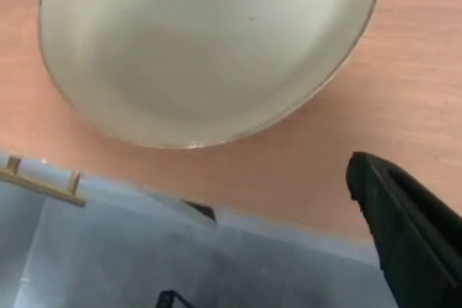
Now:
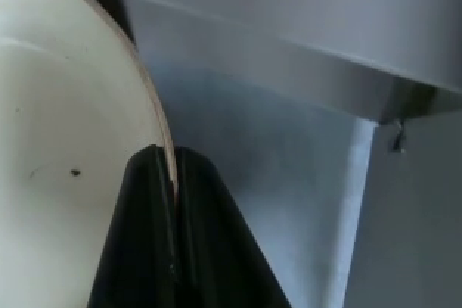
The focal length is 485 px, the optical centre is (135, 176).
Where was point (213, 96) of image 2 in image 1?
[292, 259]
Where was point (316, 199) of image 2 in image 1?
out of view
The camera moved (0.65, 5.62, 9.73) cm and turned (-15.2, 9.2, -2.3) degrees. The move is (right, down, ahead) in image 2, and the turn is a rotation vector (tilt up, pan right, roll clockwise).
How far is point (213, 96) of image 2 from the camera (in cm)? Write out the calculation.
In image 1: (292, 259)
Lens distortion: small
Corrected for the turn = (292, 259) rotated by (15.2, -9.2, 2.3) degrees = (207, 133)
Shift in y = 133 − 96 = 37 px
Pixels from centre = 133 − 176 = -43 px
Depth = (focal length × move down − pixels from centre × move ahead) ÷ shift = (485 × 5.62 − (-43) × 9.73) ÷ 37 = (2725.7 − (-418.39)) ÷ 37 = 3144.09 ÷ 37 = 85.0 cm
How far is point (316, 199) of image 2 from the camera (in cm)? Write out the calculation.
In image 1: out of view, so can't triangulate
Estimated depth ≈ 82.5 cm
